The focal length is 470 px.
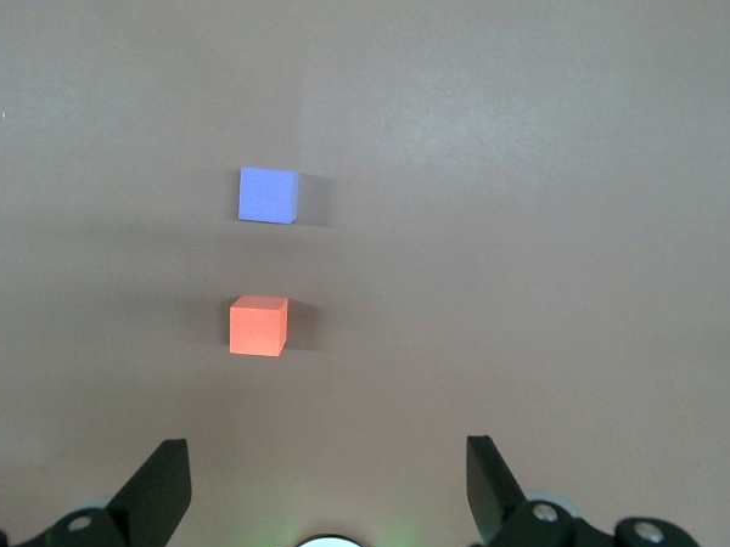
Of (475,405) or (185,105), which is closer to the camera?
(185,105)

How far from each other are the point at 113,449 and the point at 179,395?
0.138 m

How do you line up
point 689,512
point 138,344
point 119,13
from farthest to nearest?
1. point 689,512
2. point 138,344
3. point 119,13

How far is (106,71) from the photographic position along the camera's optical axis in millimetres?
569

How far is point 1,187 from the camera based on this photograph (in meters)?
0.600

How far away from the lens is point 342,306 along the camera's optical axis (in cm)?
63.4

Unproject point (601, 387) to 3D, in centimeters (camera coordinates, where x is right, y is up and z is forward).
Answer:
(33.0, -15.9, 65.6)

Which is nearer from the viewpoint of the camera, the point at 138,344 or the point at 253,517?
the point at 138,344

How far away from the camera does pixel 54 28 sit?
1.831 feet

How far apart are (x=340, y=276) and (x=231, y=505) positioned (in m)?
0.392

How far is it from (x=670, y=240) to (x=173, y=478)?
66.3cm

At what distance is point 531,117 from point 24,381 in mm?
776

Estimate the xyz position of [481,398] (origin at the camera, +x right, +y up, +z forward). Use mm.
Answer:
(163, -175, 660)

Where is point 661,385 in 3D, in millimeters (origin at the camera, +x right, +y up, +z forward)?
(412, -157, 654)

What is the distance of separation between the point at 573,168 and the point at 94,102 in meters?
0.604

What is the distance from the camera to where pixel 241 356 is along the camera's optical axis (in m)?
0.650

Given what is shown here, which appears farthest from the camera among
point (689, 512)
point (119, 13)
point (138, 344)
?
point (689, 512)

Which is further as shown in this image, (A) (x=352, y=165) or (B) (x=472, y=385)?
(B) (x=472, y=385)

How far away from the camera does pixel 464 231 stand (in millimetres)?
610

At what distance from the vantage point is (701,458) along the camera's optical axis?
0.680m

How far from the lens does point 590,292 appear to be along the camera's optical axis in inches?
24.64

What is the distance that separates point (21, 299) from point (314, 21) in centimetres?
53.7

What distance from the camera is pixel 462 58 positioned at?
0.563 m
